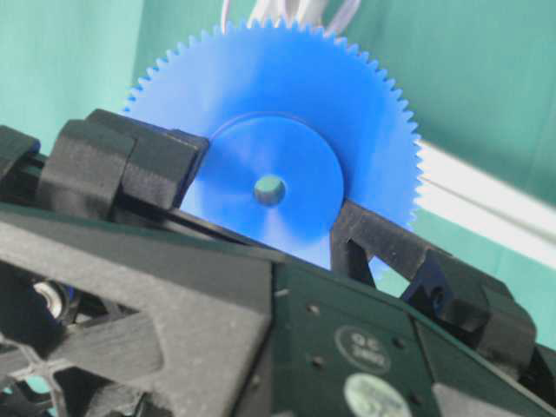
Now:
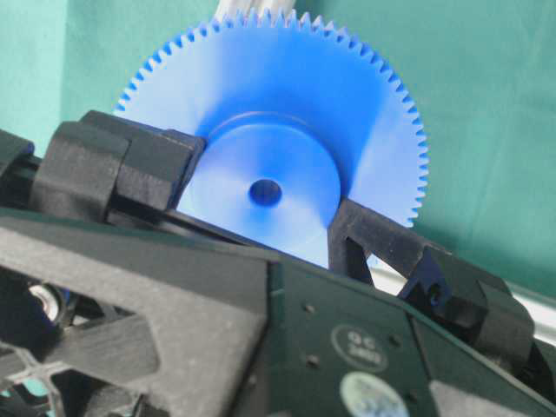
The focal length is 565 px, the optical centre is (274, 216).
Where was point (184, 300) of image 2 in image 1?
moved
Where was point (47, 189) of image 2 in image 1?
moved
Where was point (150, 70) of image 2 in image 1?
moved
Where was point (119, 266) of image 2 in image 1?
moved
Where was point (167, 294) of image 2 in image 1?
moved
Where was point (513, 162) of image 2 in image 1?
[539, 56]
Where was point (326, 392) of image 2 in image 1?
on the gripper
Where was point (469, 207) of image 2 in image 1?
[490, 101]
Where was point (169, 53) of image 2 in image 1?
moved
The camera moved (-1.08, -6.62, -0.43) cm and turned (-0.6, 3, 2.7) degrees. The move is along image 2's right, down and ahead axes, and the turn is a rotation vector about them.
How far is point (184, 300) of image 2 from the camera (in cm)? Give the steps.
Match in image 1: it moved, so can't triangulate
Estimated depth ≈ 9.0 cm
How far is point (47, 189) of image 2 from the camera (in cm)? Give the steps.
Match in image 1: it moved, so can't triangulate
Estimated depth ≈ 11.5 cm
